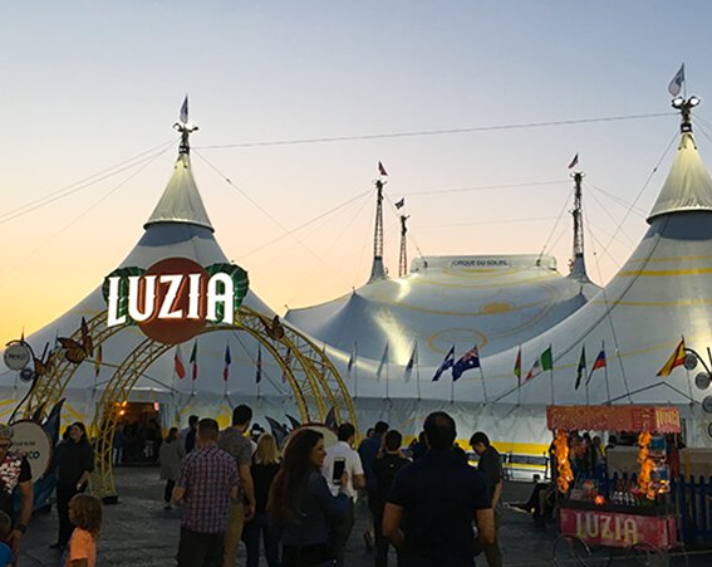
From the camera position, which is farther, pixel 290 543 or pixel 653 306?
pixel 653 306

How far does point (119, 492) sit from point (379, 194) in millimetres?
30447

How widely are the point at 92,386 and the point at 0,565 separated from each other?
2098cm

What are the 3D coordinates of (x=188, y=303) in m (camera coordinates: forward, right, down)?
(15.53, -3.02, 0.36)

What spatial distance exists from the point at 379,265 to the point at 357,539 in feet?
102

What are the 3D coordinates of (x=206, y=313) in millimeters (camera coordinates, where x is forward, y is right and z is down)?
(15615, -2716, 545)

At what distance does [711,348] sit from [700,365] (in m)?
0.64

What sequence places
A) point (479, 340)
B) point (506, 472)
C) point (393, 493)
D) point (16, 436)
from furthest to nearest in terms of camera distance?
point (479, 340) > point (506, 472) > point (16, 436) > point (393, 493)

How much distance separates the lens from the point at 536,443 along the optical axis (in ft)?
76.9

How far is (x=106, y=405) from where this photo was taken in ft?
63.3

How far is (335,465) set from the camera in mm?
6671

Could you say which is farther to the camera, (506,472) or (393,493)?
(506,472)

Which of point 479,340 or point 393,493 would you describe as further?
point 479,340

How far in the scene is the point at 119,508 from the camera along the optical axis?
51.4 ft

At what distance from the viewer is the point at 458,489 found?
449 cm

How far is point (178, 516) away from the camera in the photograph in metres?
14.7

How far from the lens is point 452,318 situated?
117 ft

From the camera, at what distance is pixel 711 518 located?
1185cm

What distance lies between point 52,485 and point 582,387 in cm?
1410

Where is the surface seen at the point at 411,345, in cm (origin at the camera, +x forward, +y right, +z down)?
(3465, 227, 251)

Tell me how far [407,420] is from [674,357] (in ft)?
27.4

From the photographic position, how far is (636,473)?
1200 cm

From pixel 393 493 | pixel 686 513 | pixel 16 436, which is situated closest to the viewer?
pixel 393 493
